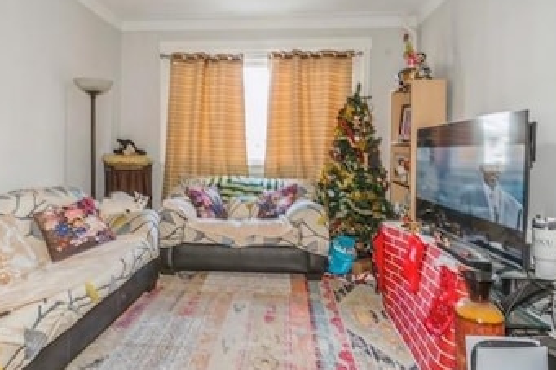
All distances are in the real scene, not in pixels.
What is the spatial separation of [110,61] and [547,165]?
3.93m

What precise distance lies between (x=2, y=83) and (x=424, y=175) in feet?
9.68

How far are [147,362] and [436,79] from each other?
3129 millimetres

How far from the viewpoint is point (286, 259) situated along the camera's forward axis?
3.49 m

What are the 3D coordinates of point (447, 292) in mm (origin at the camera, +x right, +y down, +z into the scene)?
(754, 485, 2001)

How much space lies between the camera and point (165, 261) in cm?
346

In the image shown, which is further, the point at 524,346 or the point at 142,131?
the point at 142,131

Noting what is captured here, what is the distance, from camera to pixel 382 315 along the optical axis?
285 cm

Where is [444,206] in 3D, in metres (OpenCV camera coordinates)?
(1.00, 0.13, 2.68)

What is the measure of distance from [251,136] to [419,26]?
204cm

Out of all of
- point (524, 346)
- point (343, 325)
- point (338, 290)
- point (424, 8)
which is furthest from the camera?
point (424, 8)

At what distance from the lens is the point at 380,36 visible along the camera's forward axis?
451cm

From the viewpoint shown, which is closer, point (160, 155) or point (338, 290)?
point (338, 290)

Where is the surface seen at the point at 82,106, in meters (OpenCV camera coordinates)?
(-1.87, -0.74, 3.82)

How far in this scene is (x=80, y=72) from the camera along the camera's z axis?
3705 mm

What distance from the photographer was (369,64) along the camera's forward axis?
14.8ft

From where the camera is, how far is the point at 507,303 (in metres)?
1.86

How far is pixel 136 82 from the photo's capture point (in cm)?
462

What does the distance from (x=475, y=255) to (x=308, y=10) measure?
307 cm

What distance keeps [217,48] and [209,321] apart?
306cm

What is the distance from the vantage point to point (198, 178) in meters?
4.34

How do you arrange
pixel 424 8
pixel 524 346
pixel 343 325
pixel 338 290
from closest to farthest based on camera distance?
1. pixel 524 346
2. pixel 343 325
3. pixel 338 290
4. pixel 424 8

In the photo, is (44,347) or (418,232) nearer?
(44,347)
